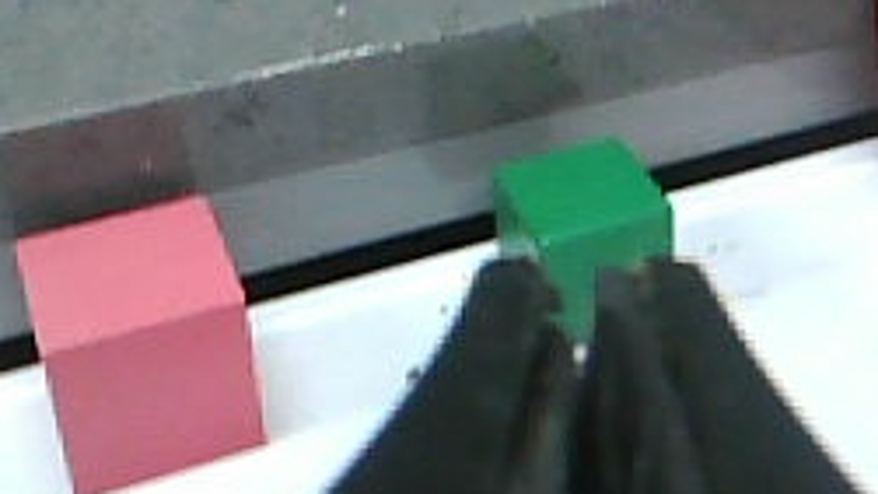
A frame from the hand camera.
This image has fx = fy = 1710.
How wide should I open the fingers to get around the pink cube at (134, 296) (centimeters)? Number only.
5.8
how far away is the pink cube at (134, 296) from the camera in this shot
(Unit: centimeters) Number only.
51.8
